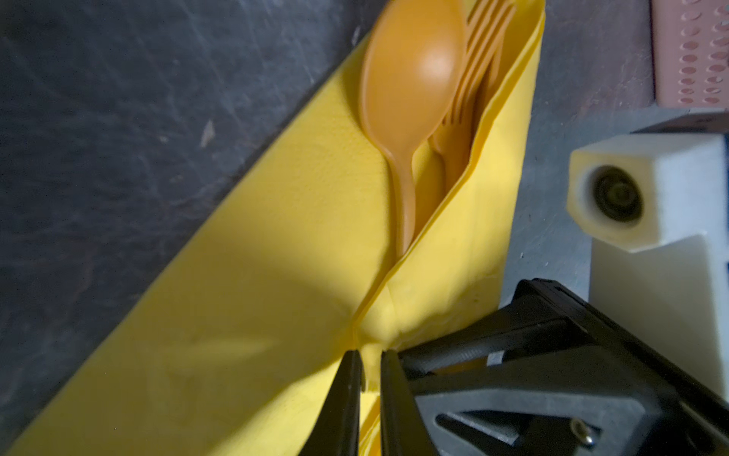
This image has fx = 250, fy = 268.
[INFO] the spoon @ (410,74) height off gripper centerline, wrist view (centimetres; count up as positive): 9.0
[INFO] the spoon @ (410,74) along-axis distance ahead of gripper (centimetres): 2.5
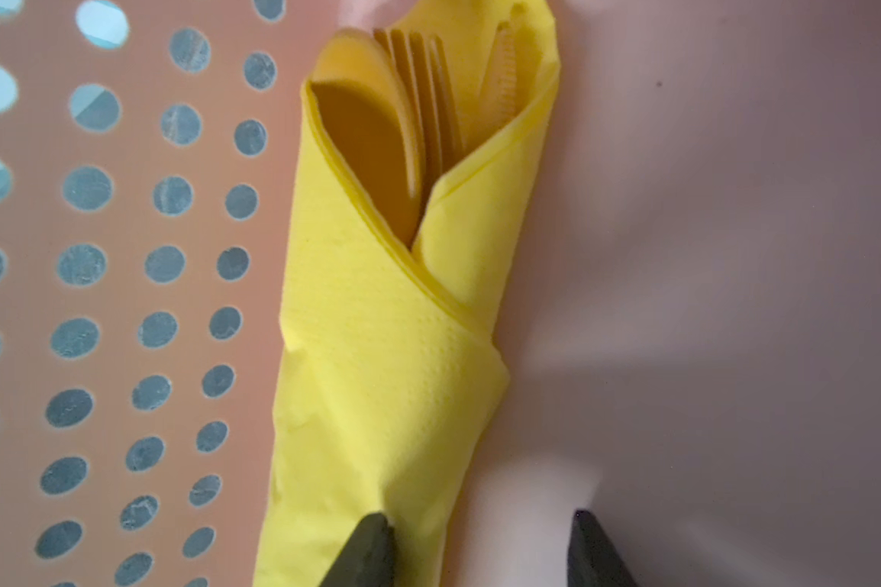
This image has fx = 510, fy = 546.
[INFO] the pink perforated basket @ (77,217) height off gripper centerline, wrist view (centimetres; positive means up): 4.7
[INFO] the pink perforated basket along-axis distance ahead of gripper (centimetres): 3.6
